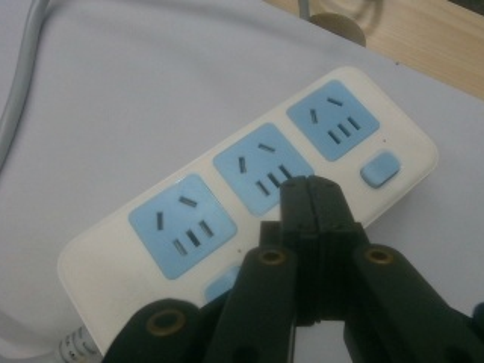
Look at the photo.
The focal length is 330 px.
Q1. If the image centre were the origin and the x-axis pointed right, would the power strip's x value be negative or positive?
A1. negative

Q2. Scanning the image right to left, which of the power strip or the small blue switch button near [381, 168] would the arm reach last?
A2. the power strip

